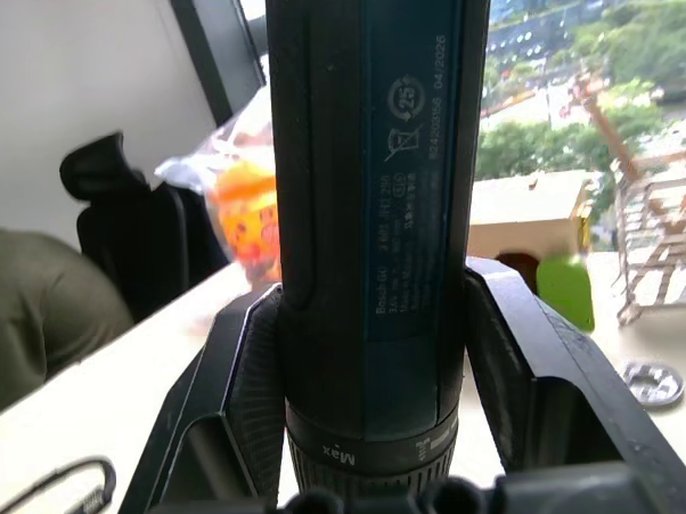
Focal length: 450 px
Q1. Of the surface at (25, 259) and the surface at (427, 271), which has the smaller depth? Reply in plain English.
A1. That's the surface at (427, 271).

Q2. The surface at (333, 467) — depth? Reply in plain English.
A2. 8.7 centimeters, roughly.

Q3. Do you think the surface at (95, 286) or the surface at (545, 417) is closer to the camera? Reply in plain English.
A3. That's the surface at (545, 417).

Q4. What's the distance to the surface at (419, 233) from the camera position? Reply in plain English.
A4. The surface at (419, 233) sits about 7.0 centimeters away.

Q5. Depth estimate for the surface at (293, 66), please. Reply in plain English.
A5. I'd estimate 6.4 centimeters.

